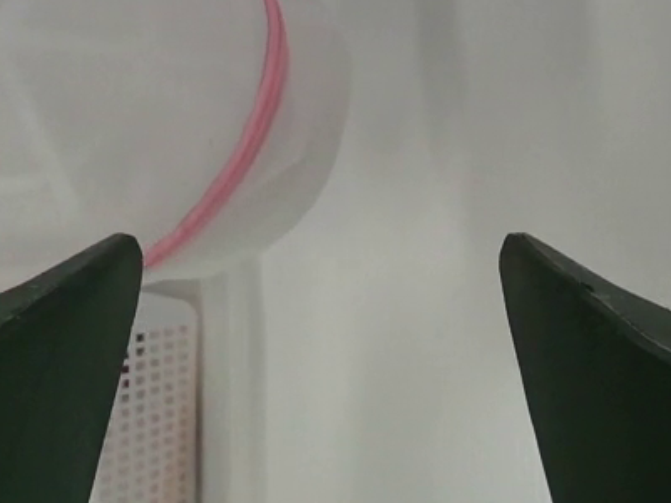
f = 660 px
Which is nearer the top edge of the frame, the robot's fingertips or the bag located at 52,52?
The bag located at 52,52.
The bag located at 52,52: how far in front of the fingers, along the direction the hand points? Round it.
7 cm forward.
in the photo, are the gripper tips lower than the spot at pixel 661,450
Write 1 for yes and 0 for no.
0.
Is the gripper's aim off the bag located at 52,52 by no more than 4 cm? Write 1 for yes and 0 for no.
0
